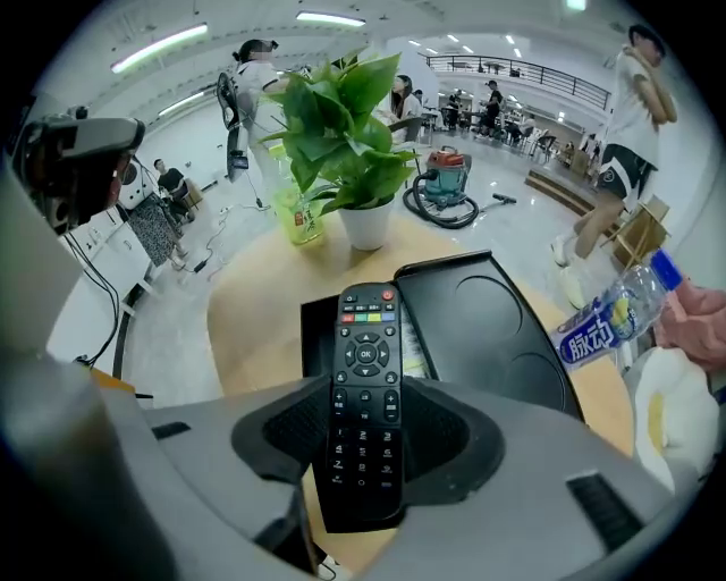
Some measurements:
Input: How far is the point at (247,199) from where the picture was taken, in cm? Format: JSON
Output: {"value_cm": 201.3}
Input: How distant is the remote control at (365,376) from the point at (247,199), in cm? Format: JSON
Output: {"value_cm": 291.2}
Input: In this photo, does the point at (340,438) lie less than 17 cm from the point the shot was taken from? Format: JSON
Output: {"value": true}
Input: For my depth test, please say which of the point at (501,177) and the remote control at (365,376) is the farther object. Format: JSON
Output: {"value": "point at (501,177)"}
